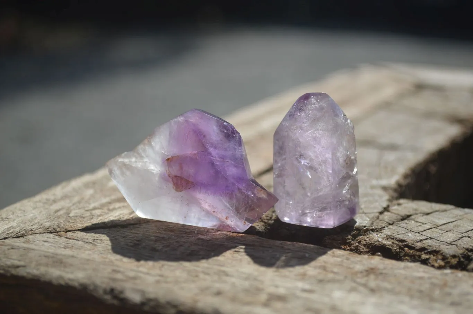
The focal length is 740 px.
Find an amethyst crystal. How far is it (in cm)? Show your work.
Location: (192, 175)
Opposite edges: (108, 161), (277, 200)
Size in pixels = sqrt((277 - 108)^2 + (200 - 161)^2) = 173 px
Real size: about 5.3 cm
Distance from the camera = focal length * real size / size in pixels = 740 * 5.3 / 173 = 22.7 cm
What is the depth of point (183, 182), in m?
0.227
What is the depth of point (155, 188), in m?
0.231
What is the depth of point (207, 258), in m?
0.214
